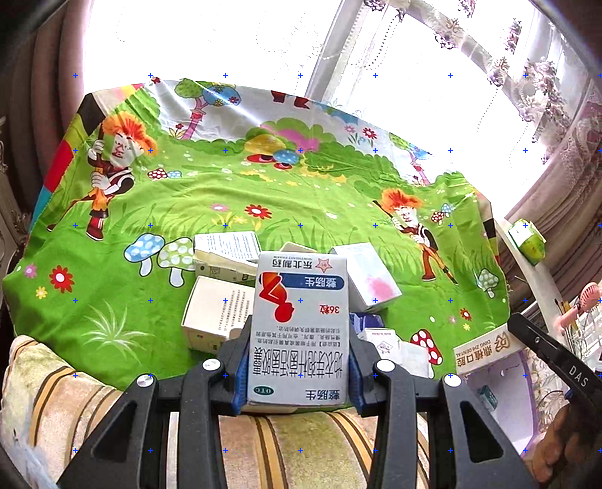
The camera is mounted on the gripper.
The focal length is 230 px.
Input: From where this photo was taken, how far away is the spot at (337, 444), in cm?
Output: Maybe 12.7 centimetres.
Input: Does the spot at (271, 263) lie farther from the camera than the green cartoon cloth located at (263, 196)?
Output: no
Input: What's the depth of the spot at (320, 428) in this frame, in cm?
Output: The spot at (320, 428) sits about 14.4 centimetres away.
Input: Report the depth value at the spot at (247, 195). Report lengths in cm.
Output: Estimated at 36.2 centimetres.
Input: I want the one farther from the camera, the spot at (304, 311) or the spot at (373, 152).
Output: That's the spot at (373, 152).
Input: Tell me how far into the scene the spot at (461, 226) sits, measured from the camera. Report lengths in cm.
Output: Looks like 44.4 centimetres.
